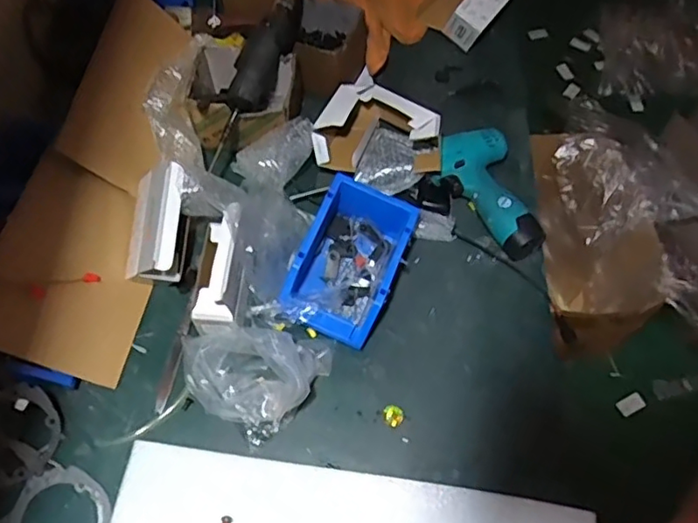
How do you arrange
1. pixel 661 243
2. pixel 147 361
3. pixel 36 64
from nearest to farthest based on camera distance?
pixel 147 361
pixel 36 64
pixel 661 243

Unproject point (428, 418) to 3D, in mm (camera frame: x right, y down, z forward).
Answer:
(92, 183, 690)

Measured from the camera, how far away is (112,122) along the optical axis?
2.536 feet

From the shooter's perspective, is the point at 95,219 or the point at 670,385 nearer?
the point at 95,219

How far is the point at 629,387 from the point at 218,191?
1171 millimetres

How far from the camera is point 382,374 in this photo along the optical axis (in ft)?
2.325

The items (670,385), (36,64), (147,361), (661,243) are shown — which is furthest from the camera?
(670,385)

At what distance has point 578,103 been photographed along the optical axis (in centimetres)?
138.6

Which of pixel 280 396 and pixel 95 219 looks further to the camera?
pixel 95 219

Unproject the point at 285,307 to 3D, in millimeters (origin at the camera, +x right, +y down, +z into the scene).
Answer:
(-72, 52, 674)

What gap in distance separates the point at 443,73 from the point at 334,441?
581mm

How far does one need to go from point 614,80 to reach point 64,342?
1.691 metres

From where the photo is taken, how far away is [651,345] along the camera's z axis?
1441 mm

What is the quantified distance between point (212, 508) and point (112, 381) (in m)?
0.189

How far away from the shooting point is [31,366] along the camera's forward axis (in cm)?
64.2

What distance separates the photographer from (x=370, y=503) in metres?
0.614

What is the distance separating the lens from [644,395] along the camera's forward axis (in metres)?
1.424

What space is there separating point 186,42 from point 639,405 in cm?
126.4

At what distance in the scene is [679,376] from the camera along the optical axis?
1.437 meters

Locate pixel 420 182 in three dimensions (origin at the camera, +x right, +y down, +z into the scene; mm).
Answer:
(97, -107, 805)

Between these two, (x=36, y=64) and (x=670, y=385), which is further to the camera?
(x=670, y=385)

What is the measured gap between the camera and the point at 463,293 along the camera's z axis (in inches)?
30.07

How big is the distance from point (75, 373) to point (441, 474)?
426mm
